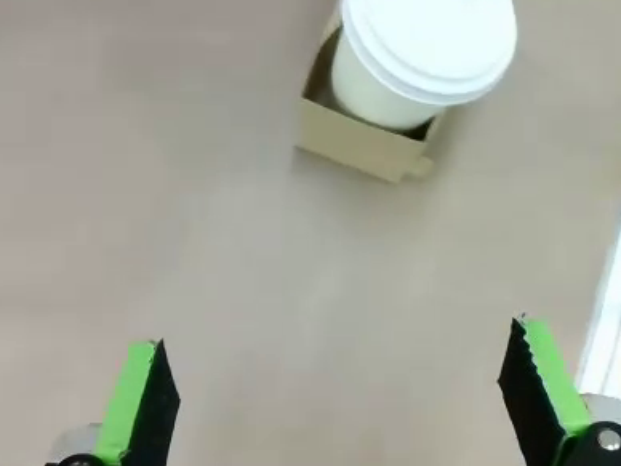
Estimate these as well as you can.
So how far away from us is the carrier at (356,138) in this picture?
36.2cm
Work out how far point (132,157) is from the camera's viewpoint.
42.7cm
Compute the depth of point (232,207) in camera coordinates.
42.1cm
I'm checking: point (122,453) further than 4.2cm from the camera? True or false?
true
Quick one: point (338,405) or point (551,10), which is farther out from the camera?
point (551,10)
